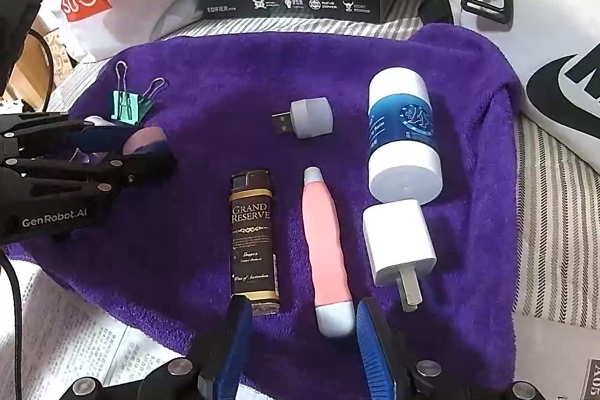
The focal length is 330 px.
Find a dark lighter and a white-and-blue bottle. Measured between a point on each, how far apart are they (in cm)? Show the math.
Dark lighter: at (252, 238), depth ≈ 15.6 cm
White-and-blue bottle: at (401, 131), depth ≈ 14.3 cm
Difference across the image ≈ 8.6 cm
Depth difference = 15.6 − 14.3 = 1.3 cm
Total distance = √(difference across the image² + depth difference²) = √(8.6² + 1.3²) = 8.7 cm
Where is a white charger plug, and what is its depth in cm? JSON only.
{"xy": [399, 243], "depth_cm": 12.6}
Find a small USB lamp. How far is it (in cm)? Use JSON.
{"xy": [306, 118], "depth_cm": 18.0}
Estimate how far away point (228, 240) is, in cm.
17.0
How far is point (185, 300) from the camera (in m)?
0.157
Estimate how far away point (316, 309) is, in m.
0.135
